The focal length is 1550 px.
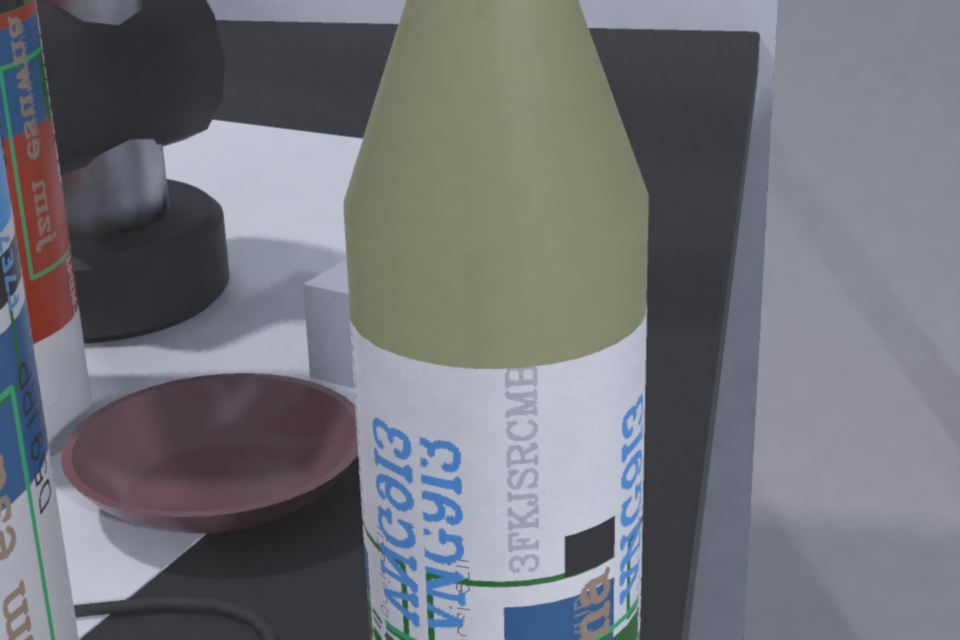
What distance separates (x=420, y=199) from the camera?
0.280 meters

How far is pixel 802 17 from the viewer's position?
419.4cm

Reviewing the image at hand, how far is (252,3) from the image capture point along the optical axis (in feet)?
3.490

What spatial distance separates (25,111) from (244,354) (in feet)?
0.453

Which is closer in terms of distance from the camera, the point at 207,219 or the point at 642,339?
the point at 642,339

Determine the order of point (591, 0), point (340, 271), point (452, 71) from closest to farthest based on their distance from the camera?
point (452, 71) → point (340, 271) → point (591, 0)

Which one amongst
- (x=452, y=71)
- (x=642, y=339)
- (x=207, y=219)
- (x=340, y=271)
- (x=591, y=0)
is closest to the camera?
(x=452, y=71)

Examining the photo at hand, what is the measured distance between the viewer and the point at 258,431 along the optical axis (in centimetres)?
50.0

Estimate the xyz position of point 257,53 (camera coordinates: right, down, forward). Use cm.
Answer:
(-14.1, -16.9, 98.4)

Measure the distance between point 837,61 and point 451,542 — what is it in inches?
142.86

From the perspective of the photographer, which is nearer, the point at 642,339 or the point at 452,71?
the point at 452,71

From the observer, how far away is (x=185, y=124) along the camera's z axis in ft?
1.951

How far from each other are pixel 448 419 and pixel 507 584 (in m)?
0.038

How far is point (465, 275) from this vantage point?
28.0cm

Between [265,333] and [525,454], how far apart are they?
11.97 inches

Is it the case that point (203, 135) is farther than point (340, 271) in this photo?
Yes

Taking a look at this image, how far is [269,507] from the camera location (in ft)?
1.418

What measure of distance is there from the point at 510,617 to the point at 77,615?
0.157m

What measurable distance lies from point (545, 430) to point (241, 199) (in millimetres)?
456

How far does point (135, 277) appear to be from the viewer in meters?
0.571

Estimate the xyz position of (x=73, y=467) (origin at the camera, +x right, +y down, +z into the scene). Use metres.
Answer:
(-0.119, 0.043, 0.454)

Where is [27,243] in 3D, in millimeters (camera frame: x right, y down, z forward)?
(-138, -23, 472)

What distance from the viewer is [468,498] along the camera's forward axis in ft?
0.980
